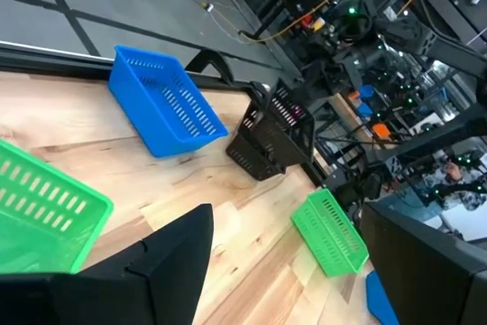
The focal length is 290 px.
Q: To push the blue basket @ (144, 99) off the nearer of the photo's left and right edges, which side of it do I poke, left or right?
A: right
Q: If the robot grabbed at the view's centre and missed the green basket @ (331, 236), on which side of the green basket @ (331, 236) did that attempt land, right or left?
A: left
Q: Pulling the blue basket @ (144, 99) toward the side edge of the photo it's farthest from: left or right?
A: right
